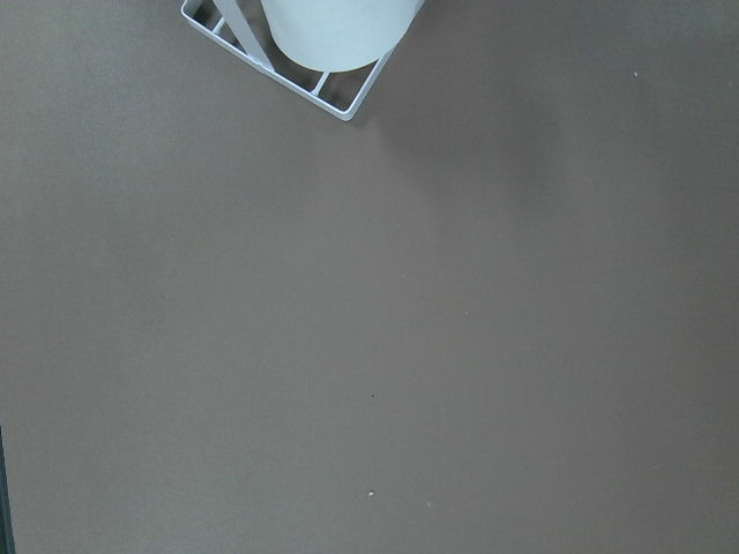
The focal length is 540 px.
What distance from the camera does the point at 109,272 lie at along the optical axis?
0.36m

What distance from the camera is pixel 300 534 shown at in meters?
0.35

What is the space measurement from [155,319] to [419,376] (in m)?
0.18

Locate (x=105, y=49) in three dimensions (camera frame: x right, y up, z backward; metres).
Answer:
(-0.181, 0.158, -0.366)

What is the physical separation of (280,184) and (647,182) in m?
0.24

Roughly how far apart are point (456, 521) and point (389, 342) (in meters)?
0.12

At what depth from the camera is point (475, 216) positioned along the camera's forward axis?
0.35 meters

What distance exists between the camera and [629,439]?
33.9 cm

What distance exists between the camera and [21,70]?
0.37m

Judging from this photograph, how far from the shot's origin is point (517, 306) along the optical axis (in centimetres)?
34.5

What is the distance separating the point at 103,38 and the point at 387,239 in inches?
9.40

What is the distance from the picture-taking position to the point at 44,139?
14.43 inches

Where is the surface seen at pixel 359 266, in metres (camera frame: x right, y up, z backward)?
(-0.007, 0.009, -0.351)

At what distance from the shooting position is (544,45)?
1.143 feet

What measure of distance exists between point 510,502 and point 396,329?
5.18 inches

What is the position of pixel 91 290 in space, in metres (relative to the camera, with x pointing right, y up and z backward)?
(-0.187, -0.007, -0.362)

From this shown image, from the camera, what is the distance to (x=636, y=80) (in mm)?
344

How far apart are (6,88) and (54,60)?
3.9cm
